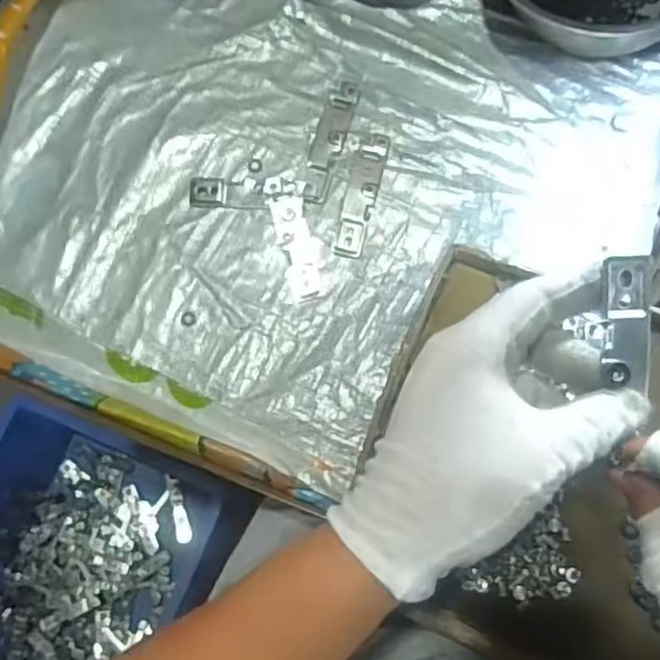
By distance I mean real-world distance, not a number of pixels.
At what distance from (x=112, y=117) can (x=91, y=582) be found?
0.798 metres

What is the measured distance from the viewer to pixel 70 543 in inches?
42.78

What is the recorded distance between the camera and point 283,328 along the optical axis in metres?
0.459

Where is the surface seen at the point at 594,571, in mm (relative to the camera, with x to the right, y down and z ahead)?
(132, 121, 321)

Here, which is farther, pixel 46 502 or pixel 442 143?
pixel 46 502

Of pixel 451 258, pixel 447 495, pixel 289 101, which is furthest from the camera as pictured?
pixel 289 101

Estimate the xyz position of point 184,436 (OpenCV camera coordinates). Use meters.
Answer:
(-0.088, 0.066, 0.422)

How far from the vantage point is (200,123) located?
1.655 ft

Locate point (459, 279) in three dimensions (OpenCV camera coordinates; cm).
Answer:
(7.3, -2.7, 37.4)

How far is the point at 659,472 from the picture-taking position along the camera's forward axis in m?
0.240

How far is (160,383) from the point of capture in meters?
0.453

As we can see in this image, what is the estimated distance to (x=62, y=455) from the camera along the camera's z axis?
3.714ft

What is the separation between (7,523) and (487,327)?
3.338 ft

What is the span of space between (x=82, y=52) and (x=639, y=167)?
1.337ft

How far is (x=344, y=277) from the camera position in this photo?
463 millimetres

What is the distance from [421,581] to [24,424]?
3.030 feet

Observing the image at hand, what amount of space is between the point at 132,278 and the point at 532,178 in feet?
0.921

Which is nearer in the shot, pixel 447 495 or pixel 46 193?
pixel 447 495

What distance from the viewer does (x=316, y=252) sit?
469 mm

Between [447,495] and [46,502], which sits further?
[46,502]

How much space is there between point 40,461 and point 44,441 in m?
0.036

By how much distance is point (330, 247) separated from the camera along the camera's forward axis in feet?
1.535

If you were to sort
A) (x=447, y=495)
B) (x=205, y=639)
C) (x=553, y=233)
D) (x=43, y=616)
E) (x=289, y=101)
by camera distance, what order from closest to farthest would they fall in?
1. (x=447, y=495)
2. (x=205, y=639)
3. (x=553, y=233)
4. (x=289, y=101)
5. (x=43, y=616)
